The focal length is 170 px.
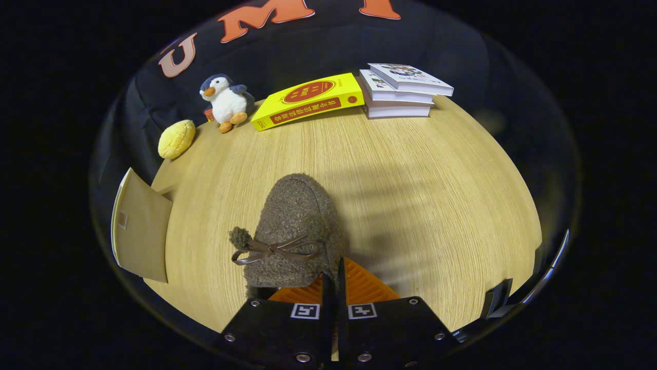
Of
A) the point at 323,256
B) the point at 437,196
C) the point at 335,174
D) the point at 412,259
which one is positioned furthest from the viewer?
the point at 335,174

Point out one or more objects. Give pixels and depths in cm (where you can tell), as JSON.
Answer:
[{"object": "storage box", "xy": [141, 231]}, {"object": "yellow round soft toy", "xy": [176, 138]}, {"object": "penguin plush", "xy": [226, 103], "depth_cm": 33.8}, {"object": "wooden table", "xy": [410, 180], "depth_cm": 22.5}, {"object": "brown fuzzy shoe", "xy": [295, 226], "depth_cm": 13.2}, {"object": "yellow book", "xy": [308, 99], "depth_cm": 29.8}]

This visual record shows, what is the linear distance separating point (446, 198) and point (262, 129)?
401 mm

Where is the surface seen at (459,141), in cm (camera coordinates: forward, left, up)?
(25.0, -24.7, 11.4)

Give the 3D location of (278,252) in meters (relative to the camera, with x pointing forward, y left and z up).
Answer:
(0.113, 0.041, -0.051)

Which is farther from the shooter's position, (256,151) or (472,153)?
(256,151)

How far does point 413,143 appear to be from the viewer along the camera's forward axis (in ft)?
0.853

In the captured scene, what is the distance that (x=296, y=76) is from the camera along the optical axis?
0.483m

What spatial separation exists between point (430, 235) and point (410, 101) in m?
0.289

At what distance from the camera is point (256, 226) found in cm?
22.4

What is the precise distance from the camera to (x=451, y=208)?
7.54 inches

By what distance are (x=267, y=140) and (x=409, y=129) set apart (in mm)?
291

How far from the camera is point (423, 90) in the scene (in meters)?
0.255

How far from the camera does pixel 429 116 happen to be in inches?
11.74

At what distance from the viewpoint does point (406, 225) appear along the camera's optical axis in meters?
0.193

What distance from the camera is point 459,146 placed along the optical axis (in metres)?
0.243

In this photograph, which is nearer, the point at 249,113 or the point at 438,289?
the point at 438,289

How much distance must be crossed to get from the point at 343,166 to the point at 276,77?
1.855ft
